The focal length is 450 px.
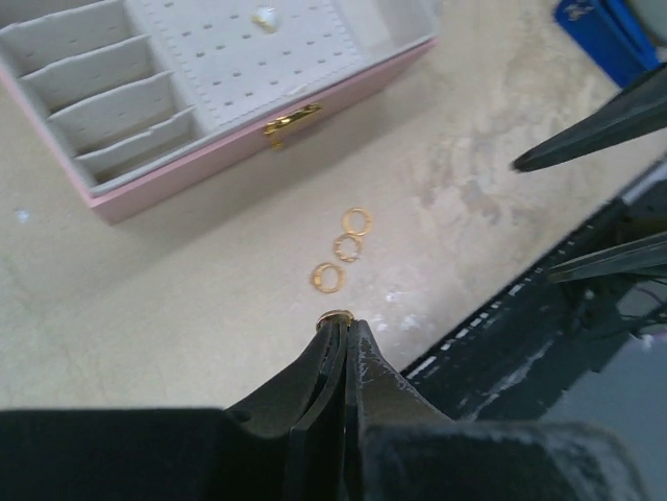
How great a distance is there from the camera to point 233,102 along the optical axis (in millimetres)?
244

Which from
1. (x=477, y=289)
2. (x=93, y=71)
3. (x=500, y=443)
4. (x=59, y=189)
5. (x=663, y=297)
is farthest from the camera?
(x=663, y=297)

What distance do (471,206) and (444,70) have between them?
0.392 ft

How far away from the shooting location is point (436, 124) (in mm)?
375

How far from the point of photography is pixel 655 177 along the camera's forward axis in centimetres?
46.5

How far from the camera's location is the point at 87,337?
28.1cm

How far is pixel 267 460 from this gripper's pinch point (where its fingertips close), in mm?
105

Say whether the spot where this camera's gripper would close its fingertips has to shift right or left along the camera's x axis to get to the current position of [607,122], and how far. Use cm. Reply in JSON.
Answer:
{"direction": "right", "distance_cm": 7.8}

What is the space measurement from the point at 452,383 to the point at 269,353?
0.503ft

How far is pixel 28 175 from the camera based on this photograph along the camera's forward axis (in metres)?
0.276

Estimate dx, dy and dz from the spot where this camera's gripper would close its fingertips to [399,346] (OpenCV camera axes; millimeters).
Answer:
(48, 49, 203)

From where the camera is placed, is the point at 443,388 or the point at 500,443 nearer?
the point at 500,443

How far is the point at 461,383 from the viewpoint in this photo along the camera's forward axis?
0.362 meters

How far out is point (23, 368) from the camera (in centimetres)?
27.0

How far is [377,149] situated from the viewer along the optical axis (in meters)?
0.354

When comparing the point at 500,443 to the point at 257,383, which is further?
the point at 257,383

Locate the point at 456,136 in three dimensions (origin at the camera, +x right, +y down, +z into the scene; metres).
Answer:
(0.107, -0.099, 0.381)

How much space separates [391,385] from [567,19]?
479mm

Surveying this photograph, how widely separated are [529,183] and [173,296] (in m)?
0.321

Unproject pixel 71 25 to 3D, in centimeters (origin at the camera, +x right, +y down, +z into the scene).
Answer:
(-12.4, -10.7, 22.3)

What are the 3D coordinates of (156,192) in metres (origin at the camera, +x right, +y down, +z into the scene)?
(-0.099, -0.033, 0.262)

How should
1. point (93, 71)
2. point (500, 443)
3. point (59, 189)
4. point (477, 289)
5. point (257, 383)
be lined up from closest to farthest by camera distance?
point (500, 443) → point (93, 71) → point (59, 189) → point (257, 383) → point (477, 289)

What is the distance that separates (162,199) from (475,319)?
0.852 ft

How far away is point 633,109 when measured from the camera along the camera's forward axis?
124 millimetres

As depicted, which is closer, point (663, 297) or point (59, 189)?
point (59, 189)

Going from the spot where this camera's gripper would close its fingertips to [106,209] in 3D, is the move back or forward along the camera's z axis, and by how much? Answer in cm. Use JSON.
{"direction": "forward", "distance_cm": 8.5}

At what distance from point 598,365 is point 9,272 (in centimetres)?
47.5
